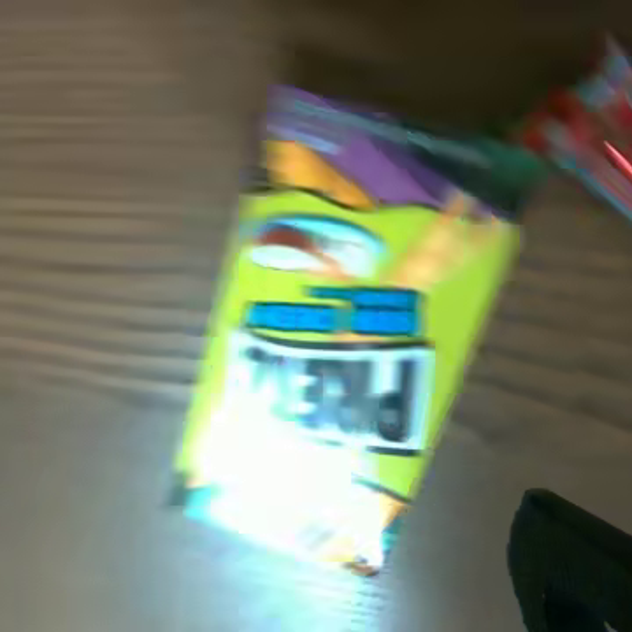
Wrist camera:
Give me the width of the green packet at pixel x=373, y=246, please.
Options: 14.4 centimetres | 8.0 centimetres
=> 8.0 centimetres
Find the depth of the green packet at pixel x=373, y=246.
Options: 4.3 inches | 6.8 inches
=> 6.8 inches
